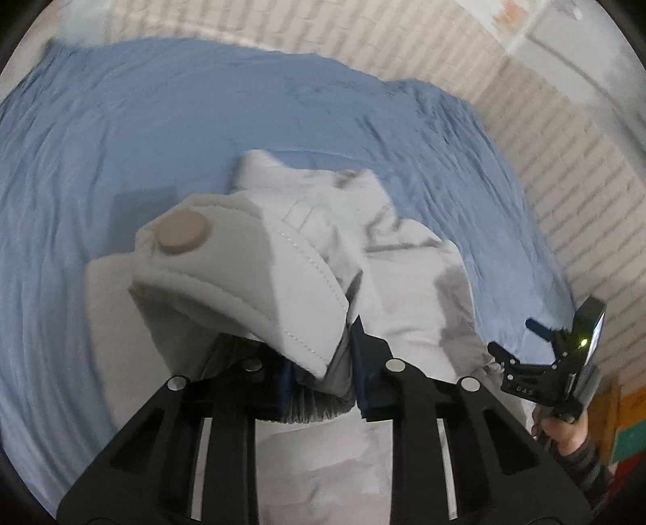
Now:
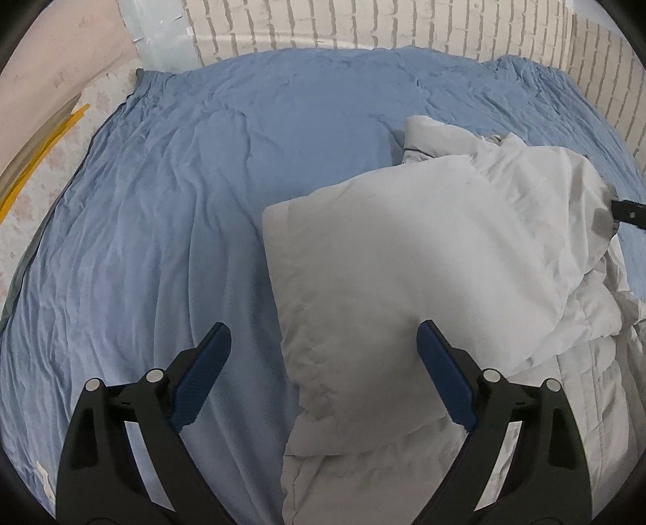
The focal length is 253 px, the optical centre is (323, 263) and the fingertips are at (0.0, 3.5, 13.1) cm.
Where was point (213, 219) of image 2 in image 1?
[59, 253]
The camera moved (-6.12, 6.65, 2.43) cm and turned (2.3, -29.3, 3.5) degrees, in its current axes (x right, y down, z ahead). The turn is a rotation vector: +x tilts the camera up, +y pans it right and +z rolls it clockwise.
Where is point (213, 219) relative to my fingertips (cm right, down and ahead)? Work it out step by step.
Match in image 1: (59, 253)
Lens distortion: too large to triangulate
Estimated depth ≈ 29.2 cm
Right of the camera ≈ -13.7 cm
Down from the camera ≈ -5.6 cm
Offset = (right, down, depth) − fingertips = (-13.7, -5.6, 29.2) − (0.0, 3.5, 13.1) = (-13.7, -9.1, 16.1) cm
Between the fingers? no
